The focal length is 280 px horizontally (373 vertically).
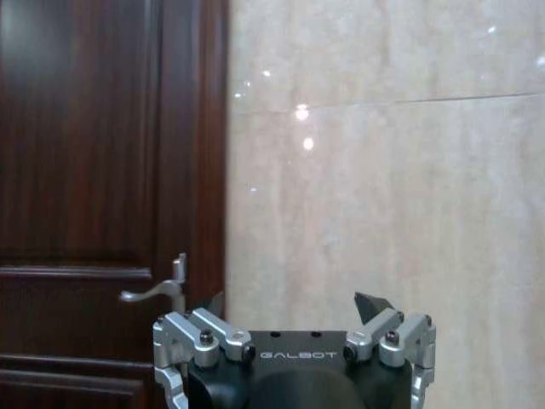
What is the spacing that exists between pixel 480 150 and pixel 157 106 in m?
0.571

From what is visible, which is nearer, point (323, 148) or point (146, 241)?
point (323, 148)

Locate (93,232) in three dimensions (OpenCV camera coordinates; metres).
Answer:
(-0.382, 0.037, 0.581)

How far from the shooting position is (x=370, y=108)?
1.339ft

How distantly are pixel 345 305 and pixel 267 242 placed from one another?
13.2 cm

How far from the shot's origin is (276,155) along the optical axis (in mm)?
427

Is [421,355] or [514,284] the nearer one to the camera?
[421,355]

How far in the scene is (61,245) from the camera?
0.593m

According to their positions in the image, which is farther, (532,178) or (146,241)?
(146,241)

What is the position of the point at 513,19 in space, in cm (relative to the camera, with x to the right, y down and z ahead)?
(33.2, -19.7, 38.3)

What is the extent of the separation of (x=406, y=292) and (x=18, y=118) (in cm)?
84.3

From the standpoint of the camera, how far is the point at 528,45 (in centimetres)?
37.8

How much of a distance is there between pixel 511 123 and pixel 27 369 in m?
0.941

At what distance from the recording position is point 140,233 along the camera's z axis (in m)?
0.562

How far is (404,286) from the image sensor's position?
0.386 m

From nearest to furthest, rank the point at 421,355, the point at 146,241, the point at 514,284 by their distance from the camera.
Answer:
the point at 421,355 < the point at 514,284 < the point at 146,241

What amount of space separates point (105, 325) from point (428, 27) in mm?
704

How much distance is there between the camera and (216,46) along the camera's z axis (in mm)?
431

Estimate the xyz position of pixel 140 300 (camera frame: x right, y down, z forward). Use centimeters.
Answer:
(-26.7, 13.8, 55.3)

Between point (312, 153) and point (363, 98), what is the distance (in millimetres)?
97

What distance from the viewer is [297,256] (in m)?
0.413

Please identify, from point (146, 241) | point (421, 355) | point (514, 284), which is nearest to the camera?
point (421, 355)

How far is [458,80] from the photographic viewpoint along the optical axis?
390 mm
